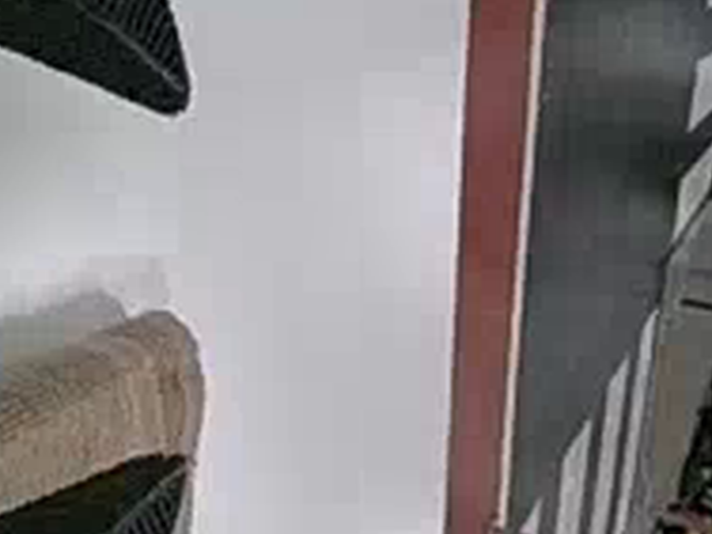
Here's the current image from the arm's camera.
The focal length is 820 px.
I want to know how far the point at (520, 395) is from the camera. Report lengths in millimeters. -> 3698 millimeters
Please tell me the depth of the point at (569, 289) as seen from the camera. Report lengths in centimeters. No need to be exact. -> 408 centimeters
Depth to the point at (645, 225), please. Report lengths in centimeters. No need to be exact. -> 540 centimeters
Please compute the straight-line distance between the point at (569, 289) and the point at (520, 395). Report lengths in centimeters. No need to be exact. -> 70 centimeters
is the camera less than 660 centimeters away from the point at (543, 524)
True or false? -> True
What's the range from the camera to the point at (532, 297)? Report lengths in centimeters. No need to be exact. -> 359 centimeters
